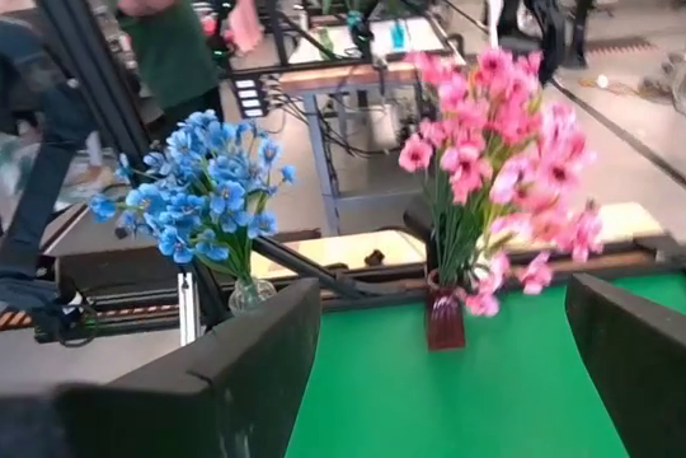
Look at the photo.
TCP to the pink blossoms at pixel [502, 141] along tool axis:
23.2 cm.
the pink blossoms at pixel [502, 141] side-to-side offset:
7.1 cm to the right.
